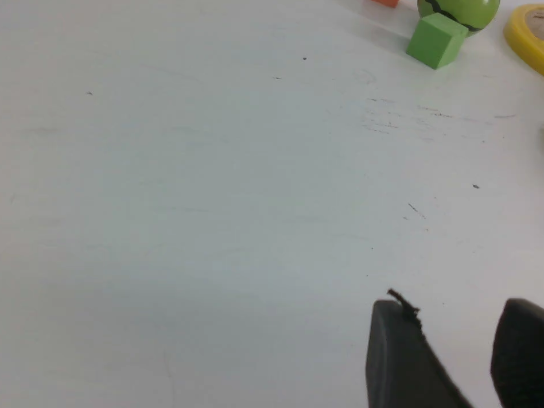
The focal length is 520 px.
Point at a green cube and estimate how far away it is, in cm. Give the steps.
Pixel: (439, 35)
Edge pixels: (425, 63), (447, 18)
Size in the image = sqrt((447 - 425)^2 + (63 - 18)^2) = 50 px
Actual size: about 4.3 cm
Distance from the camera = focal length * actual size / size in the image = 520 * 4.3 / 50 = 44.7 cm
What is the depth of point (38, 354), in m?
0.208
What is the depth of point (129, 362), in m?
0.213
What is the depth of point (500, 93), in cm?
46.6
